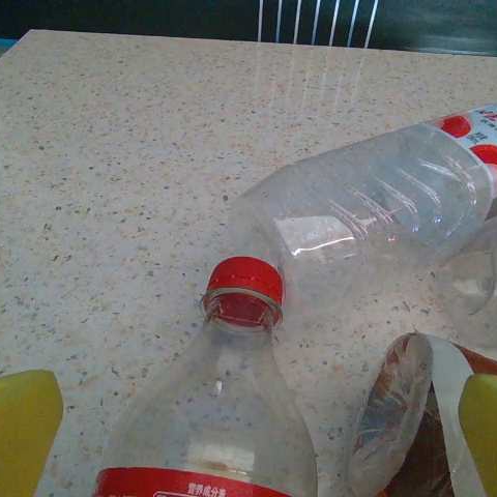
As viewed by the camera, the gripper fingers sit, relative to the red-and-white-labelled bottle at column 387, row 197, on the left.
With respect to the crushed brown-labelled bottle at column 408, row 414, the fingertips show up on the left side of the frame.
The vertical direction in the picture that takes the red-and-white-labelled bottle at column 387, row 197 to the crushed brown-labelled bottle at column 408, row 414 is down.
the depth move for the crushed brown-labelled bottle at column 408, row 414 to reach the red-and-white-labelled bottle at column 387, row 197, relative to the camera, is farther
